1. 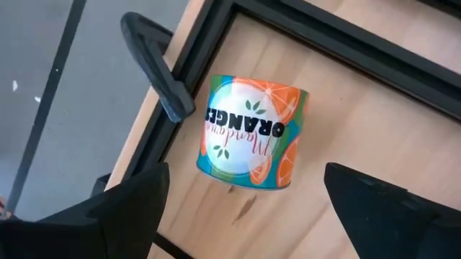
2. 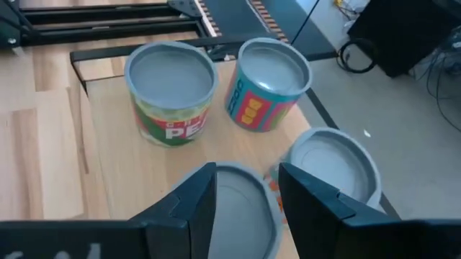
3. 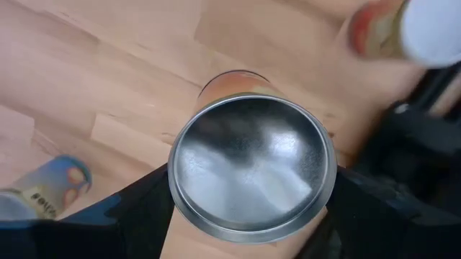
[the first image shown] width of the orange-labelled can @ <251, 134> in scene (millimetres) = 57
